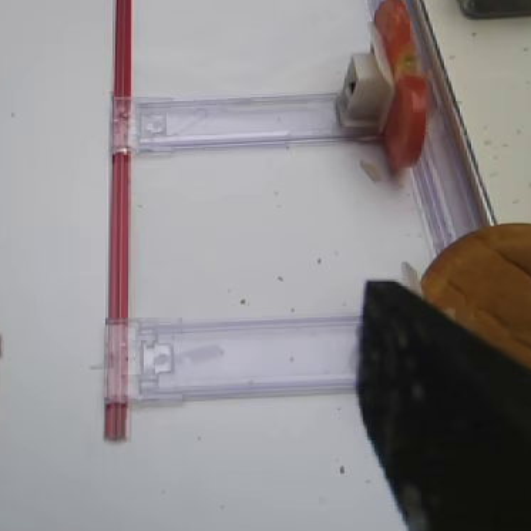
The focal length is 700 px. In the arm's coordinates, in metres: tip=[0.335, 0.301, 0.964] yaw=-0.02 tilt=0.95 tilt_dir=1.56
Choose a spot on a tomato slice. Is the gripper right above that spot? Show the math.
Tomato slice: at (406, 121)
Going straight down, the gripper lands at: (177, 509)
Offset right in the picture ≈ 0.115 m
Offset up in the picture ≈ 0.164 m
Picture right, in the arm's axes = (cos(yaw), sin(yaw)) = (cos(-0.02), sin(-0.02)) = (1.000, -0.020)
Picture up, in the arm's axes = (-sin(yaw), cos(yaw)) = (0.020, 1.000)
Move = offset right × picture right + offset up × picture up = 0.115 × (1.000, -0.020) + 0.164 × (0.020, 1.000) = (0.118, 0.162) m
New position = tip + move = (0.335, 0.301) + (0.118, 0.162) = (0.453, 0.463) m
Length of the move = √(0.118² + 0.162²) = 0.200 m
Lined up (within 0.02 m)? 0.200 ≥ 0.02, so no
